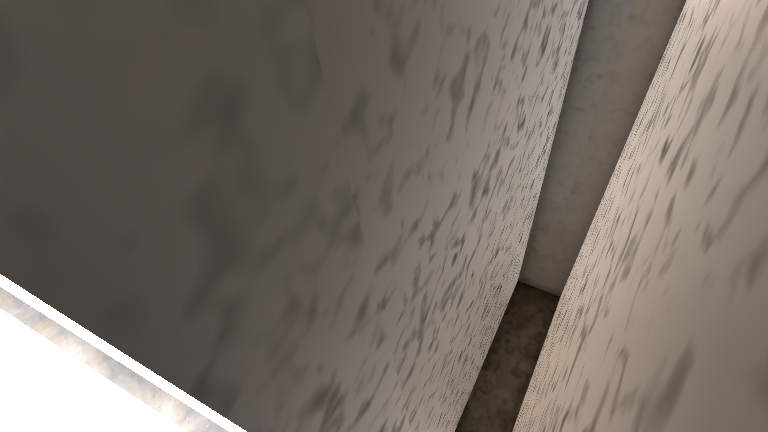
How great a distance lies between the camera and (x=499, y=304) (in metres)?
1.08

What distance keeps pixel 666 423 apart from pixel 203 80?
0.13 m

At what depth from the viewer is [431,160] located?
29.1cm

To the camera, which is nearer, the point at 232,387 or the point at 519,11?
the point at 232,387

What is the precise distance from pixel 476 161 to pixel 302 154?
0.851 ft

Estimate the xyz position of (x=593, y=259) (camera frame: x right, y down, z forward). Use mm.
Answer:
(238, 50, 552)

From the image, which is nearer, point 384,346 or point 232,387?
point 232,387

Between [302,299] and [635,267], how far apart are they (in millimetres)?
157

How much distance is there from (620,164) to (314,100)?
0.71m

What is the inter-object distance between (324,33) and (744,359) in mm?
133

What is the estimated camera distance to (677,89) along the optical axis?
34.0cm

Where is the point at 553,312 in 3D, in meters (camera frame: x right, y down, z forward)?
(0.456, 0.260, 1.305)

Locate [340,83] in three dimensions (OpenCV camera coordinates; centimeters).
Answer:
(-1.5, -4.6, 16.9)

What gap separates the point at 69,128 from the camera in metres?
0.09

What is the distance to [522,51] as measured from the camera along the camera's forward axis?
0.41m

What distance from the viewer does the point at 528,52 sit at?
0.44 meters

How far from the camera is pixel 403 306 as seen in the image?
346mm

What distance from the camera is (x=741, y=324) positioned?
0.287ft

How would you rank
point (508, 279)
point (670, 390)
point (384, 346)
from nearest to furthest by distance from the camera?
point (670, 390), point (384, 346), point (508, 279)

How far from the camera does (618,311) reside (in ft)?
0.76

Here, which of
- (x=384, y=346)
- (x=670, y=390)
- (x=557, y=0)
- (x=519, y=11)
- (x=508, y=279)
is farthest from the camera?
(x=508, y=279)

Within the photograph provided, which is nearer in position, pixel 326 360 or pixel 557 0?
pixel 326 360

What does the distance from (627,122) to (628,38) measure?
15.7cm
